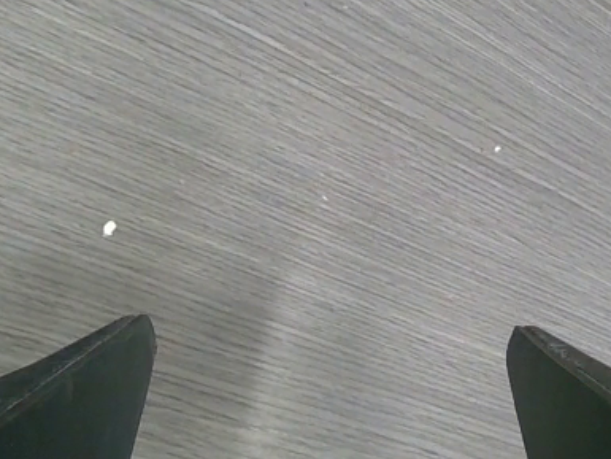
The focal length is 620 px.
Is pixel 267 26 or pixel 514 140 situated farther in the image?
pixel 514 140

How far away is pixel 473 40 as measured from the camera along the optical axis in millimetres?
286

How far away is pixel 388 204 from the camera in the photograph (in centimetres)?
25.8

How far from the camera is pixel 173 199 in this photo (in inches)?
8.92

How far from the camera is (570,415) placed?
0.11m

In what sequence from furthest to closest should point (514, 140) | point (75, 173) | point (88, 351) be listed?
point (514, 140), point (75, 173), point (88, 351)

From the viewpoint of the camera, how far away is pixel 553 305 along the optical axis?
0.28 metres

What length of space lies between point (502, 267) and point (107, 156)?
17.2cm

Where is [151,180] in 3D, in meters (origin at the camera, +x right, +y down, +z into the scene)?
(-0.054, -0.017, 0.225)

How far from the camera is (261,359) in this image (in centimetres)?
23.0

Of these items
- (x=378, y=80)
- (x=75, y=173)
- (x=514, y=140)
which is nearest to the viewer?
(x=75, y=173)

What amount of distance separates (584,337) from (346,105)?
158 mm

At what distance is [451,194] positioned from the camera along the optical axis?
27.1 centimetres

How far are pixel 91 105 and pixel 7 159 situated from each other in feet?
0.11

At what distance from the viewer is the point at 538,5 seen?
30.3 cm

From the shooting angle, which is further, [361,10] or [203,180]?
[361,10]

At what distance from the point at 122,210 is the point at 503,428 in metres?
0.18

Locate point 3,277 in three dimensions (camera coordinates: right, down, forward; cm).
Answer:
(-9.7, 1.5, 20.3)

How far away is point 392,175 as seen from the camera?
0.26m

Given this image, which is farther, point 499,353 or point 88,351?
point 499,353

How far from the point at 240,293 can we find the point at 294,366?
0.04 meters

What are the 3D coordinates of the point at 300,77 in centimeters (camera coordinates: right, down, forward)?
(-0.2, -6.0, 25.1)

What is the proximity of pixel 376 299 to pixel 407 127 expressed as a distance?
75 millimetres
